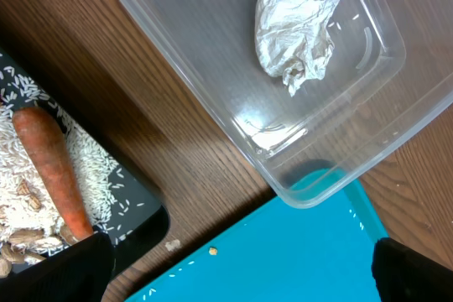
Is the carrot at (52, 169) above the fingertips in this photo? yes
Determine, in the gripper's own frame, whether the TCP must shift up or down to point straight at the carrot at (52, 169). down
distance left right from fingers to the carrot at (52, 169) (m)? left 0.150 m
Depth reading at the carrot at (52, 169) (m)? 0.211 m
